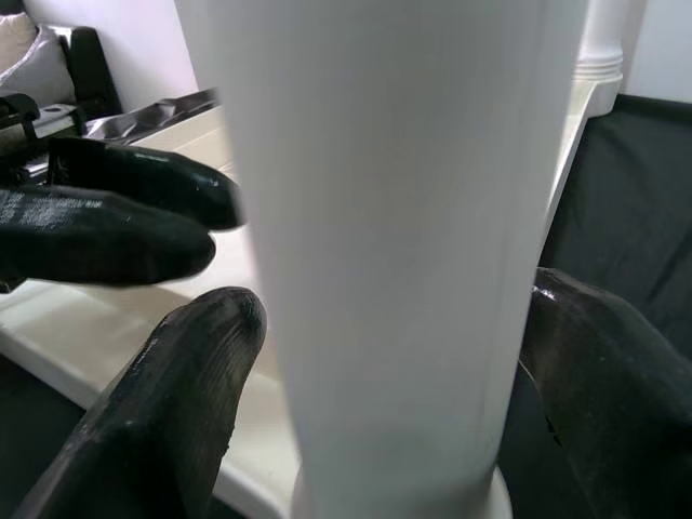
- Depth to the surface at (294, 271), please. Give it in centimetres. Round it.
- The depth is 6 cm.
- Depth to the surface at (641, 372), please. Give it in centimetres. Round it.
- The depth is 6 cm.
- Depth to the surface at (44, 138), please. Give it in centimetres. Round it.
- The depth is 16 cm.
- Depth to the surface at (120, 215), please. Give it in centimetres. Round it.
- The depth is 12 cm.
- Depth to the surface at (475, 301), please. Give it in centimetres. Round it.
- The depth is 6 cm.
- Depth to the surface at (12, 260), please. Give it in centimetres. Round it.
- The depth is 12 cm.
